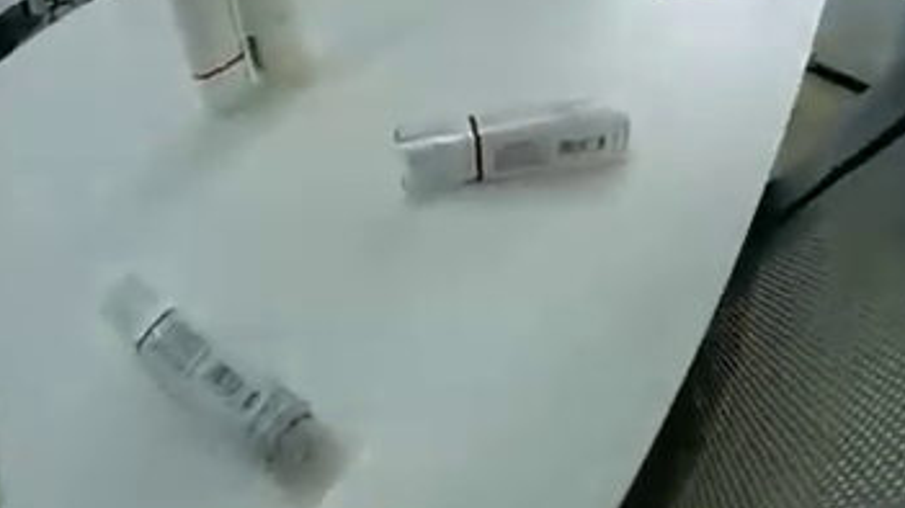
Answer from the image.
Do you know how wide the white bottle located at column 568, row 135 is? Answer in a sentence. The real-world width of the white bottle located at column 568, row 135 is close to 3.2 cm.
